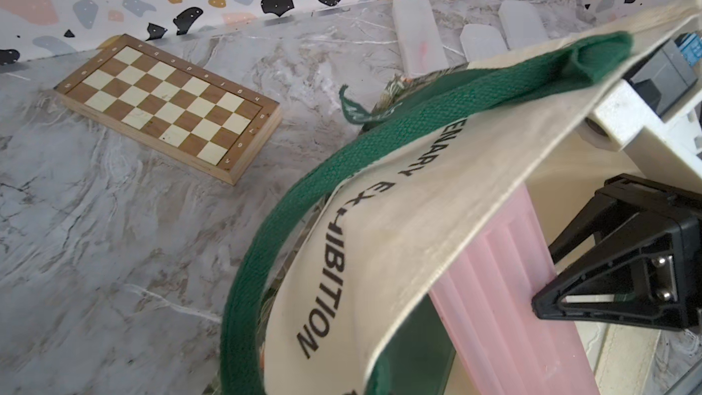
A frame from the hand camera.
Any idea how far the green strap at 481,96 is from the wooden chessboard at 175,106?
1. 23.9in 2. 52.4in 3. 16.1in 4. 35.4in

3

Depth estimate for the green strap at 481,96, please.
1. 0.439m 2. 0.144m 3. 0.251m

2

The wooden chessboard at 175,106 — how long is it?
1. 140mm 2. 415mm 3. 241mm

3

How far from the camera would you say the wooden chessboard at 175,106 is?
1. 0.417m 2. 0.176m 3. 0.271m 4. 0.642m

1

